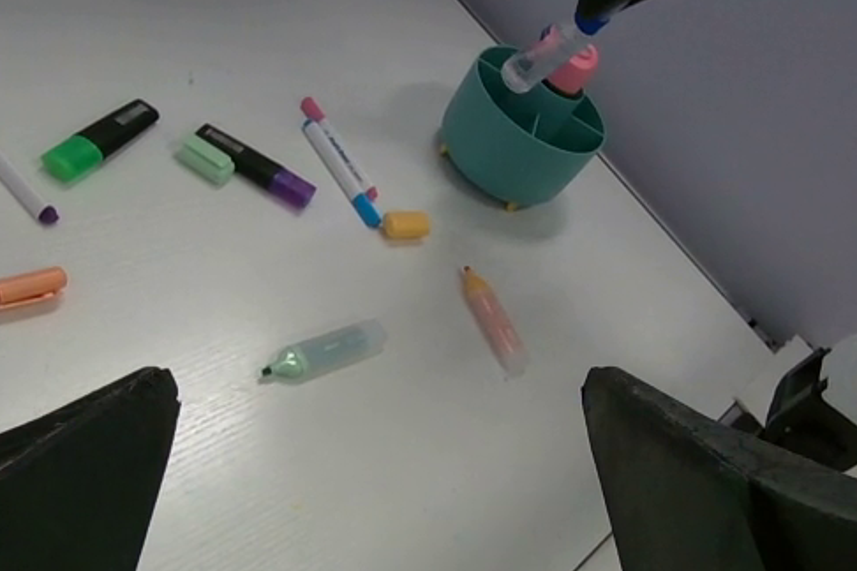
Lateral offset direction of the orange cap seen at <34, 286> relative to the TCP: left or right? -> left
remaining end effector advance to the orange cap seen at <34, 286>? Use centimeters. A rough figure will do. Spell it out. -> eighteen centimetres
